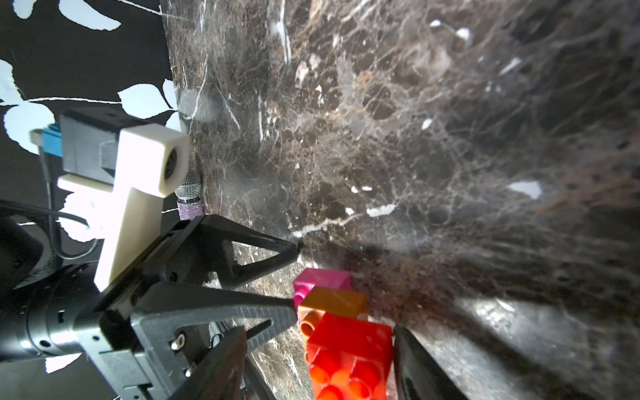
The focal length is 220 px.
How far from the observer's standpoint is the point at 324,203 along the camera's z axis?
6.12 inches

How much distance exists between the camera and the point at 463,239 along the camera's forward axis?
90mm

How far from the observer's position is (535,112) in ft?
0.226

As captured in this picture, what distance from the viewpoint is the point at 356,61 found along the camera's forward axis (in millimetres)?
117

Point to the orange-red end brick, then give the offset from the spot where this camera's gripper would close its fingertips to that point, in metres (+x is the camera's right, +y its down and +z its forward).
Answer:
[349,349], offset (0.012, 0.001, -0.009)

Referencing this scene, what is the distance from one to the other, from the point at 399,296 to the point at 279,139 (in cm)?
14.1

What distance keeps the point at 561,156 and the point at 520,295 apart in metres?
0.045

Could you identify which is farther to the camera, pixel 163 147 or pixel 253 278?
pixel 253 278

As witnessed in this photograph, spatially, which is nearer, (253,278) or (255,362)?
(253,278)

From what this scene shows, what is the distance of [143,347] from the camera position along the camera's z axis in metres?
0.109

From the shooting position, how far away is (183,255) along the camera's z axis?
0.155 meters

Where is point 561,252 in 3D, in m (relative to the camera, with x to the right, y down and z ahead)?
(0.076, 0.014, 0.069)

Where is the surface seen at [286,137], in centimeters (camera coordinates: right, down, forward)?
(-2.4, -5.1, 18.0)

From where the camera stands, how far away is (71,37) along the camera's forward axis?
1.492ft

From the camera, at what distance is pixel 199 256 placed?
0.178 m

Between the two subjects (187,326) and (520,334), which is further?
(187,326)

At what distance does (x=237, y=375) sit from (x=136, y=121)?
0.127 m
